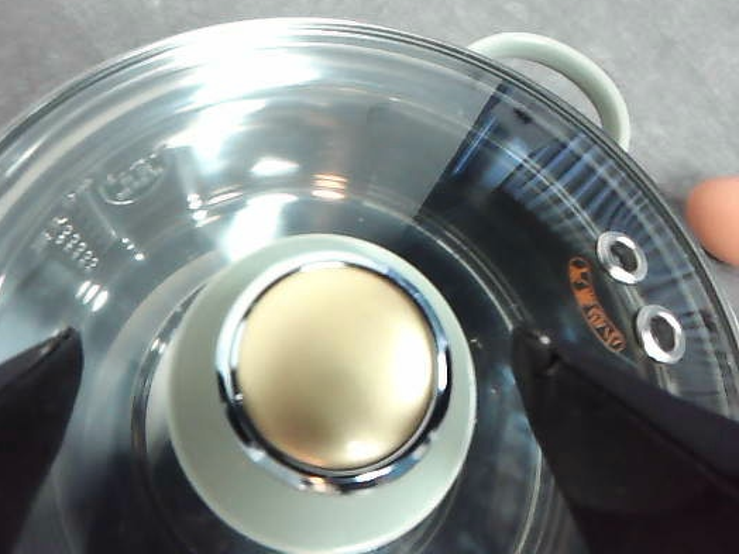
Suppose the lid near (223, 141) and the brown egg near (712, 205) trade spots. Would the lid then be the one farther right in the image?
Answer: yes
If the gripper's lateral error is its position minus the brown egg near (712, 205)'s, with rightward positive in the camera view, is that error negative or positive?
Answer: negative
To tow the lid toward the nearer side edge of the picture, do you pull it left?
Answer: yes
